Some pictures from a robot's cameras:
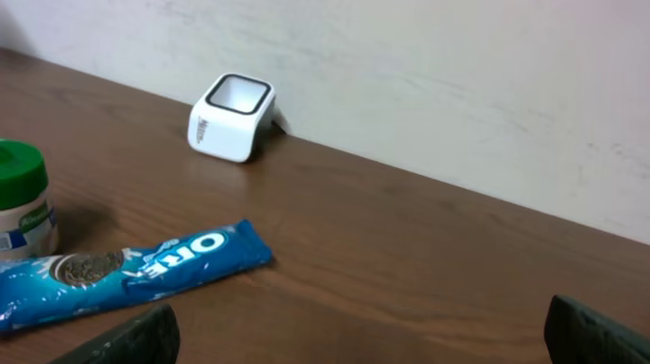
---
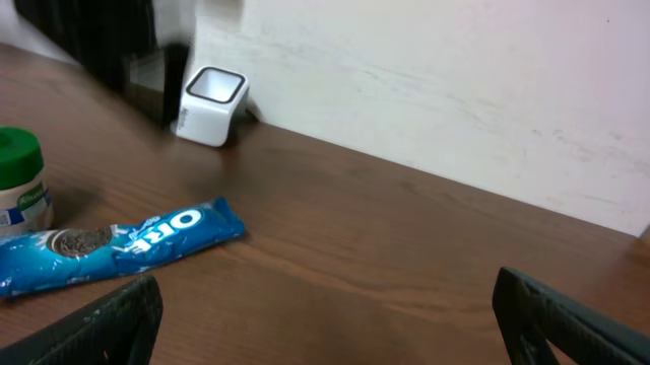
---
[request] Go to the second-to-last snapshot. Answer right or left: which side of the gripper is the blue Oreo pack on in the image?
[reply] left
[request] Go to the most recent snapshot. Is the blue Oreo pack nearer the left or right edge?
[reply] left
